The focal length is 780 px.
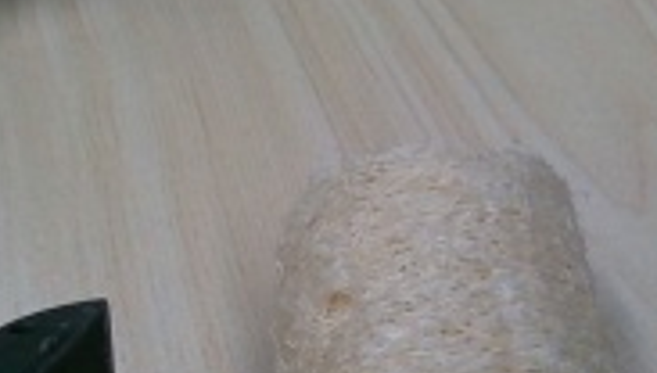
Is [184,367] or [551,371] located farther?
[184,367]

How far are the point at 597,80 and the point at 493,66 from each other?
0.074 ft

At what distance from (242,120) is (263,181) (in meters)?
0.018

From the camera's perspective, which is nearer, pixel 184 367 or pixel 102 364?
pixel 102 364

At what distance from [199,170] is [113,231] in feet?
0.071

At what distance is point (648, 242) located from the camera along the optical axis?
5.72 inches

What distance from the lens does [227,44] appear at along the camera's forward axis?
187 mm

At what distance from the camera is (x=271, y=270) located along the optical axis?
151mm

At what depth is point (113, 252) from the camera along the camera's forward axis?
0.517 feet

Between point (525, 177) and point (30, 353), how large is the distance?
6.6cm

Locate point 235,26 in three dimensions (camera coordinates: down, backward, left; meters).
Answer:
(-0.037, -0.191, 0.022)

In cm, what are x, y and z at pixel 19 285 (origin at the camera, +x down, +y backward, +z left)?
(2.0, -15.6, 6.1)

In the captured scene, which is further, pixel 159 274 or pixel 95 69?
pixel 95 69

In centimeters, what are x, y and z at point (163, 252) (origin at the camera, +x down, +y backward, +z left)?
(1.3, -15.6, 3.3)

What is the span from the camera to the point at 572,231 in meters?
0.109

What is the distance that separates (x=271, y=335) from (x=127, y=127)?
0.062 m

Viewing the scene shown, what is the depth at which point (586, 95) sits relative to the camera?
16.8cm

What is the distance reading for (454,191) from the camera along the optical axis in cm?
10.1

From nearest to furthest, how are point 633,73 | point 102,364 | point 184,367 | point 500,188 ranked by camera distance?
point 102,364 → point 500,188 → point 184,367 → point 633,73

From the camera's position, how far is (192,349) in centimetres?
14.3

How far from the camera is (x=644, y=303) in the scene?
13.8cm

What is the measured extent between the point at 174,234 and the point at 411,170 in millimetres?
70

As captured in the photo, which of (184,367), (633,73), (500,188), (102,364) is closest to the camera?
(102,364)
